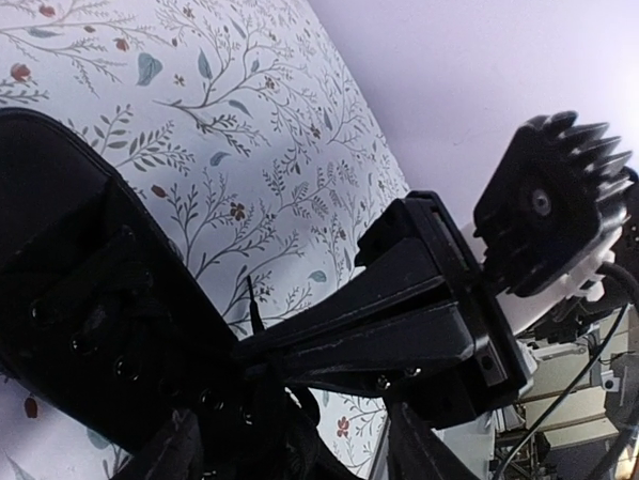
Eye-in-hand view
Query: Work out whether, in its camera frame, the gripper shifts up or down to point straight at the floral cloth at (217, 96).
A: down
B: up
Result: B
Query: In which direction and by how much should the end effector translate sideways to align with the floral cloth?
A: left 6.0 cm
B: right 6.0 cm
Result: A
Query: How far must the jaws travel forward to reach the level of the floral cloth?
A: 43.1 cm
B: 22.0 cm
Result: B
